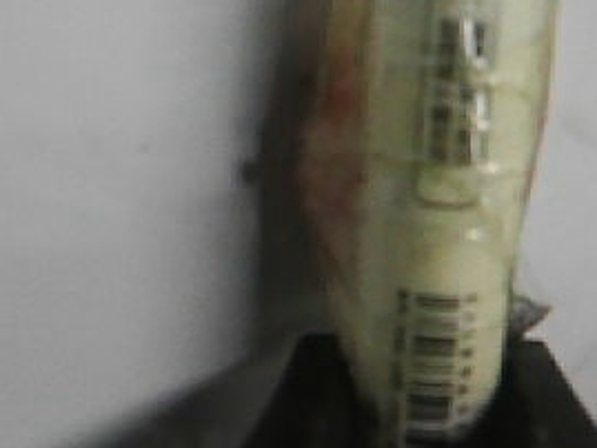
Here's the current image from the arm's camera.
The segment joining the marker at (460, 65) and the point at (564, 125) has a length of 0.049 m.
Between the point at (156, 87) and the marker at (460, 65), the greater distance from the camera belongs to the point at (156, 87).
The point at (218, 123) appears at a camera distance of 0.113 m.
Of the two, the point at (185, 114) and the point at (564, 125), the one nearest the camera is the point at (185, 114).
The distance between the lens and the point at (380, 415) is 0.101 m.
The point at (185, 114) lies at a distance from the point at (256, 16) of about 0.012 m.
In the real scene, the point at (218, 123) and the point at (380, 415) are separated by 0.034 m, point to point.
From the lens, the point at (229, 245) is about 0.120 m away.
